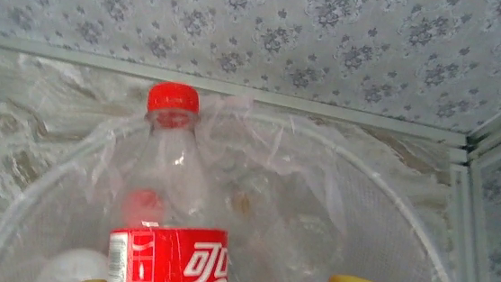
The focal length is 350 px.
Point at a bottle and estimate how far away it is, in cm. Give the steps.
Position in the image: (169, 249)
Endpoints: (112, 230), (224, 230)
Span in pixels = 224 - 112 = 112 px
True span ≈ 5.4 cm
Depth = focal length * true span / span in pixels = 350 * 5.4 / 112 = 16.9 cm
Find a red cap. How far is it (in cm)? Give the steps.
Position in the image: (166, 94)
Endpoints: (148, 96), (198, 98)
Span in pixels = sqrt((198 - 148)^2 + (98 - 96)^2) = 50 px
True span ≈ 2.8 cm
Depth = focal length * true span / span in pixels = 350 * 2.8 / 50 = 19.6 cm
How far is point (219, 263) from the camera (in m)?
0.17
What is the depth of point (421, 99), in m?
0.53
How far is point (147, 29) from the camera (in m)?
0.52
